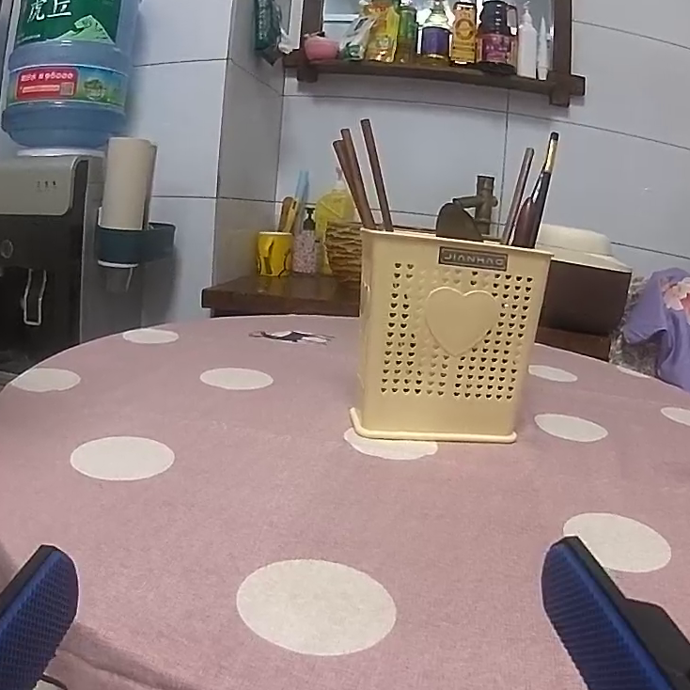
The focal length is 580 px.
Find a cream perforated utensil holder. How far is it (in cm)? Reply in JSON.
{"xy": [447, 307], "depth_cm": 40.9}
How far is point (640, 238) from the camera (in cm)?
131.0
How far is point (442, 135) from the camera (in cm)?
136.1
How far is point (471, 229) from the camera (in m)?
0.441
